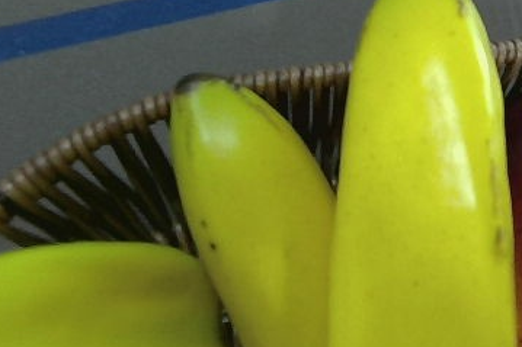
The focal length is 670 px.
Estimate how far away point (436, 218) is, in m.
0.123
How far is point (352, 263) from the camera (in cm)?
12.8
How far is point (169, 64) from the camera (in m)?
0.219
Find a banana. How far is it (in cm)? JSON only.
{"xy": [422, 273], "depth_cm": 12.1}
